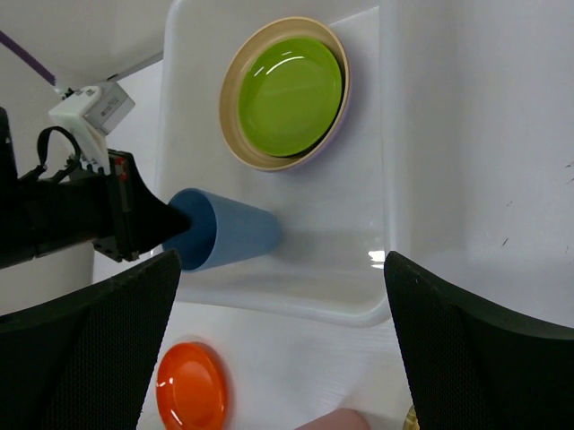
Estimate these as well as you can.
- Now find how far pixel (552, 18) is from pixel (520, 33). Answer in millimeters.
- 25 millimeters
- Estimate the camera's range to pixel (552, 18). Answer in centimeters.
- 32.5 centimeters
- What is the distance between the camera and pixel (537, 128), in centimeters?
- 32.2 centimeters
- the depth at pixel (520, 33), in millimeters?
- 338 millimeters
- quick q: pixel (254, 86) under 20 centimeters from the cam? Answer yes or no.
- No
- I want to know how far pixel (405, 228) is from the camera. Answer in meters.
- 0.261 meters
